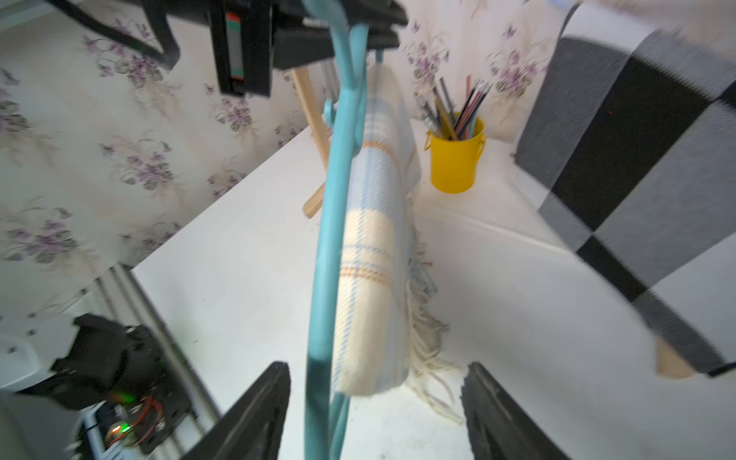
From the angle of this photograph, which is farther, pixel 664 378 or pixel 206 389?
pixel 206 389

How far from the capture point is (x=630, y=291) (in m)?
0.33

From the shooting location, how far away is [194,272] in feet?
1.72

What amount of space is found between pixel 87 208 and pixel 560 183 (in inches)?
33.12

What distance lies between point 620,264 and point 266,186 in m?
0.67

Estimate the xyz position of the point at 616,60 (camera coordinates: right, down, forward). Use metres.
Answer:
(0.237, -0.152, 0.248)

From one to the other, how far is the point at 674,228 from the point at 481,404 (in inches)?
13.06

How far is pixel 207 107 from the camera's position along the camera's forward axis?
24.09 inches

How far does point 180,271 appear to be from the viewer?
0.53 m

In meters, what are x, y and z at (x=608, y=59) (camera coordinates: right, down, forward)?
(0.234, -0.156, 0.253)

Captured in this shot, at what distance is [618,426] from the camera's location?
0.932 feet

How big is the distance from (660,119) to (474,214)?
27.0 centimetres

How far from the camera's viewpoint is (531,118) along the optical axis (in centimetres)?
36.0

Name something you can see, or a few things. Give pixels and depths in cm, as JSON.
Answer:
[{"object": "pencil cup", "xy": [455, 160], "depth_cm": 46.8}]

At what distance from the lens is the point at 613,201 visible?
300mm

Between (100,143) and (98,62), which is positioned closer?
(98,62)

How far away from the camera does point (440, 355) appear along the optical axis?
13.92 inches
